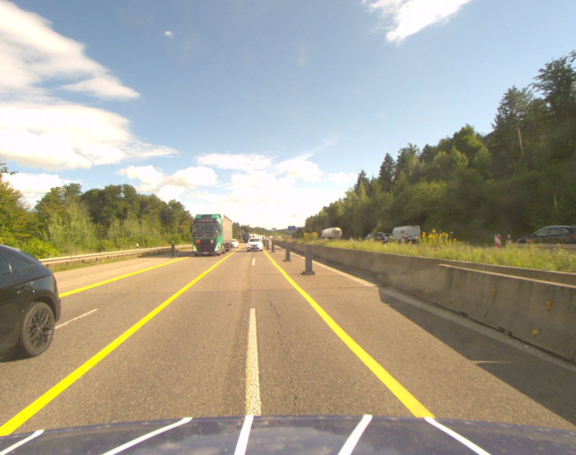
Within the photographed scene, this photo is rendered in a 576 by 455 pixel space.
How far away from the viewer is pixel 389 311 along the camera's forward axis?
7617 mm

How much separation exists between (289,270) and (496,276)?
998 centimetres

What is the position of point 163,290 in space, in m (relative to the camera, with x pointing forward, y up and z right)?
(11.32, -2.12, -4.23)

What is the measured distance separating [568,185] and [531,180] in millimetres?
4882

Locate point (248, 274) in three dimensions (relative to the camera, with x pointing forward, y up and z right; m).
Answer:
(15.51, -2.13, -1.86)

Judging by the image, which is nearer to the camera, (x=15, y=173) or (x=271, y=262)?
(x=271, y=262)

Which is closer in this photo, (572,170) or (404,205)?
(572,170)

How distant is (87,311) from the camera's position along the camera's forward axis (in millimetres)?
7880

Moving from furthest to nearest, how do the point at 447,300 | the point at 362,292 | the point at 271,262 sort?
the point at 271,262
the point at 362,292
the point at 447,300

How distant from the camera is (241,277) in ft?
47.0

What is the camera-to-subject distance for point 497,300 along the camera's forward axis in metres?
5.82

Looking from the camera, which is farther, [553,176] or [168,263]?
[553,176]

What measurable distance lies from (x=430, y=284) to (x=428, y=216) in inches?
2175

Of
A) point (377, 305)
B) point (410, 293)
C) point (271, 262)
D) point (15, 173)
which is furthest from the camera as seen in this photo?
point (15, 173)

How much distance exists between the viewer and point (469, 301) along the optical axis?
6683mm

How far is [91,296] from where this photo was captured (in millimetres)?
10034

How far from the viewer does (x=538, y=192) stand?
3752cm

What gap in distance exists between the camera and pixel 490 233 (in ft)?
140

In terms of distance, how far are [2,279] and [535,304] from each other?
6926 millimetres

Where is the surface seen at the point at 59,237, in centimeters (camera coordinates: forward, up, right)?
(4791, -141, -3359)

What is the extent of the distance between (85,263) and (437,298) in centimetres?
2217

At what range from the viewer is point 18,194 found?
55.1 meters

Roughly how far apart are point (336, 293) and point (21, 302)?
7602 mm
